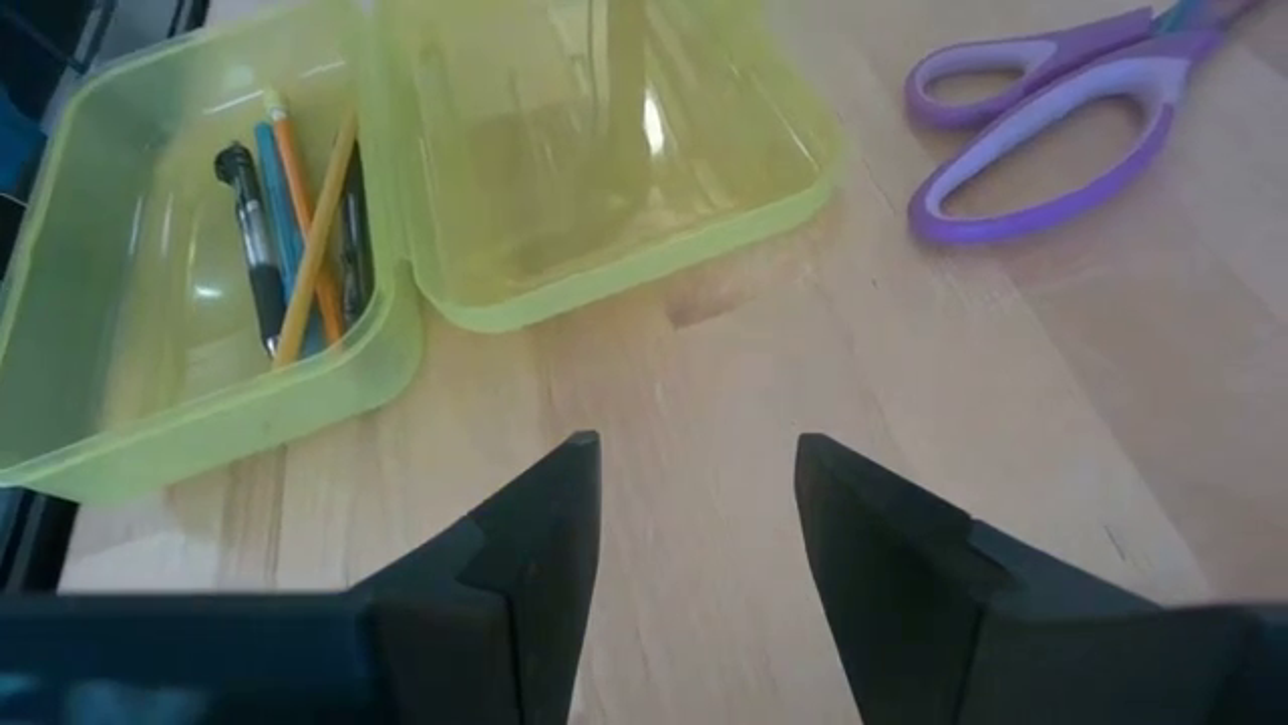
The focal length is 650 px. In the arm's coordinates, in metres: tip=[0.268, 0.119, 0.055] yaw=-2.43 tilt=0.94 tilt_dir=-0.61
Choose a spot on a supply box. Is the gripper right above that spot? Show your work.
Supply box: pixel (504, 182)
Spot straight below the gripper: (770, 566)
Error right in the image ~ -0.088 m
Error up in the image ~ 0.151 m
Image right, in the arm's axes = (cos(yaw), sin(yaw)) = (cos(-2.43), sin(-2.43)) = (-0.757, -0.653)
Image up, in the arm's axes = (-sin(yaw), cos(yaw)) = (0.653, -0.757)
Move = error right * image right + error up * image up = -0.088 * (-0.757, -0.653) + 0.151 * (0.653, -0.757) = (0.165, -0.057) m
Goal = tip + move = (0.268, 0.119) + (0.165, -0.057) = (0.433, 0.062) m
Distance to move = sqrt(0.165**2 + (-0.057)**2) = 0.175 m
Lined up (within 0.02 m)? 0.175 >= 0.02, so no
